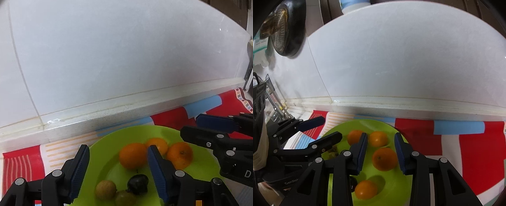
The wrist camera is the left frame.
**Question:** Distance of pixel (67,86) from the lens?
a: 4.7 centimeters
b: 9.0 centimeters
c: 17.3 centimeters
**Answer:** c

**Question:** How far back from the lens is pixel (97,24)?
a: 14.2 centimeters
b: 27.0 centimeters
**Answer:** a

**Question:** Checking: how far is the white tiled wall at (119,52) from my camera right now?
a: 17.6 centimeters
b: 8.9 centimeters
**Answer:** a

**Question:** Estimate depth: pixel (172,186).
a: 1.1 centimeters
b: 3.7 centimeters
c: 2.0 centimeters
d: 6.9 centimeters
**Answer:** d

**Question:** Work out how far pixel (77,114) is from the camera's viewpoint.
a: 2.1 centimeters
b: 9.5 centimeters
c: 4.4 centimeters
d: 20.3 centimeters
**Answer:** d

